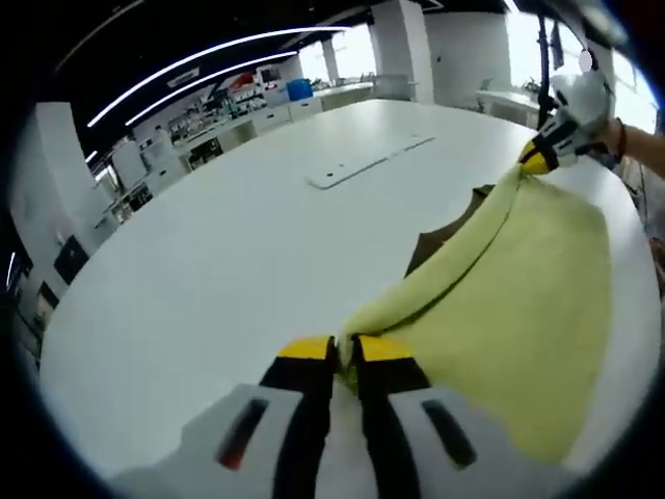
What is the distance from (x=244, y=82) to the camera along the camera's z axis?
458.3 centimetres

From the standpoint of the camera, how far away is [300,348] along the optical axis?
0.314 ft

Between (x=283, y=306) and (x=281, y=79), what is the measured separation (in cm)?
577.7

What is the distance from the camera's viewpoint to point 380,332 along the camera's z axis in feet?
0.45

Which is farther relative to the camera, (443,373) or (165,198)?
(165,198)

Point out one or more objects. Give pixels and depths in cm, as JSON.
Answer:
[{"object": "pale yellow garment", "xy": [509, 313], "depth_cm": 12.3}, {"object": "long white strip", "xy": [372, 165], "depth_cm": 34.1}, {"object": "white round table", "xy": [229, 261], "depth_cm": 23.2}, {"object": "brown template", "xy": [437, 240], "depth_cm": 19.1}]

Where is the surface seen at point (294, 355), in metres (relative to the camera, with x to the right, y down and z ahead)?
(-0.022, 0.051, 0.090)

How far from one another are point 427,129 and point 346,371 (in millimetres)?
542

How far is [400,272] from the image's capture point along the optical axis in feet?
0.58

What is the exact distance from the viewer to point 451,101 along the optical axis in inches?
148.87

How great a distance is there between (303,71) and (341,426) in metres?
7.27

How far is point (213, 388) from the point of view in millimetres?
124

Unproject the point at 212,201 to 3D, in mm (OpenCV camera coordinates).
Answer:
(-260, -87, 377)

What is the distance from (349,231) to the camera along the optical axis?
0.23m

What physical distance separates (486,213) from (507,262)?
0.188 ft

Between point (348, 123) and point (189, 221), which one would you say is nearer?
point (189, 221)

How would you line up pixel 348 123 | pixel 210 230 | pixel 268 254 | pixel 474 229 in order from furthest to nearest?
pixel 348 123 > pixel 210 230 > pixel 268 254 > pixel 474 229

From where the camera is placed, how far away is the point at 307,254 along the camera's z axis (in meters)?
0.22
